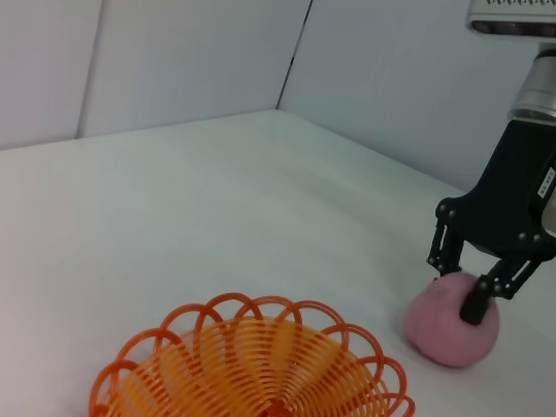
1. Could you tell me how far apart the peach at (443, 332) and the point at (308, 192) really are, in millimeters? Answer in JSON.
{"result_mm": 258}
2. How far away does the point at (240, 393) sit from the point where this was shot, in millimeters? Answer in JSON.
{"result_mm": 309}
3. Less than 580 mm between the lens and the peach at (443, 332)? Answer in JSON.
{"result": true}
